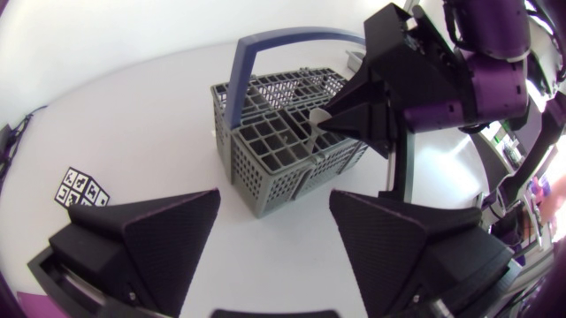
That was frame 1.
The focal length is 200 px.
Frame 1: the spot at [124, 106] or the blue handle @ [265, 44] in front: The blue handle @ [265, 44]
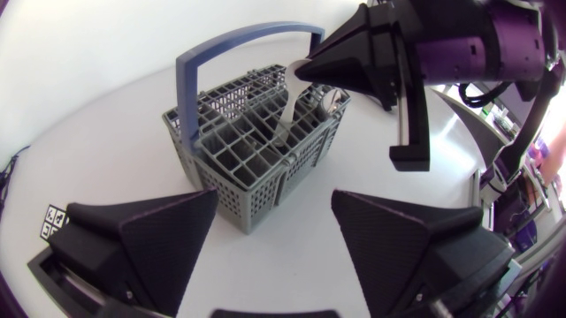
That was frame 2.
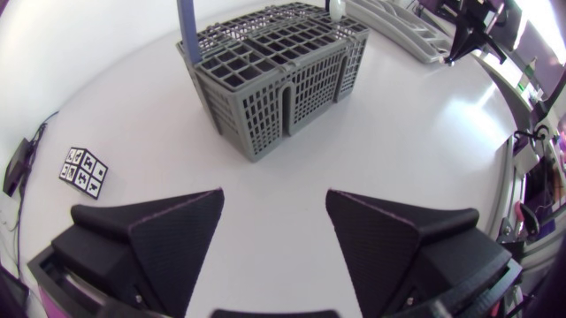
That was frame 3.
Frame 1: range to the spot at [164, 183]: 26.3 centimetres
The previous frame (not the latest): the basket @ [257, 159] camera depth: 18.4 centimetres
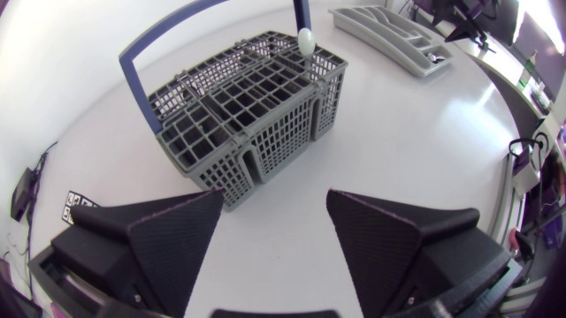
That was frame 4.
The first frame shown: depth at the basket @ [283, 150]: 19.0 centimetres
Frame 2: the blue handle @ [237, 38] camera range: 14.8 centimetres
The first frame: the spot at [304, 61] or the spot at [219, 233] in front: The spot at [219, 233]
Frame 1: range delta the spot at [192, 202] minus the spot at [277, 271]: -13.8 centimetres
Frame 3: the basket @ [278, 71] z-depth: 16.1 centimetres
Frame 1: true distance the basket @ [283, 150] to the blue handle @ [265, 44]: 9.7 centimetres
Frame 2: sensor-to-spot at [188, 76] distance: 13.3 centimetres
